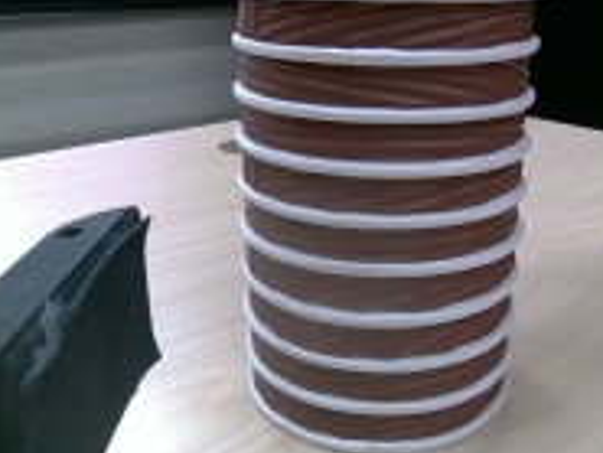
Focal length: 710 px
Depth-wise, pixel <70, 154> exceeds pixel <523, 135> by thirty-four centimetres.
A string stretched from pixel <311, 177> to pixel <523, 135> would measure six centimetres.
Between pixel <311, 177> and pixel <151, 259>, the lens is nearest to pixel <311, 177>.
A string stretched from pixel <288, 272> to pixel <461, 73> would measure seven centimetres.
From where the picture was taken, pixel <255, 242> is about twenty centimetres away.
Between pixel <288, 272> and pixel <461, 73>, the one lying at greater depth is pixel <288, 272>.
